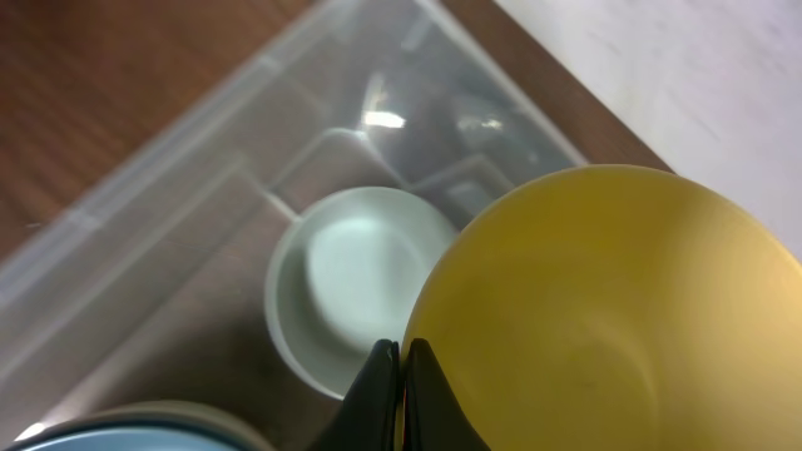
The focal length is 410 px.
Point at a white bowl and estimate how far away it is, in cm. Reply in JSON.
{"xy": [366, 243], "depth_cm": 28.0}
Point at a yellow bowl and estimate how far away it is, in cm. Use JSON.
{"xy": [608, 312], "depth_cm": 13.3}
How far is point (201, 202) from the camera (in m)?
0.182
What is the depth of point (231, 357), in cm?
25.1
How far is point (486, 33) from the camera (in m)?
0.345
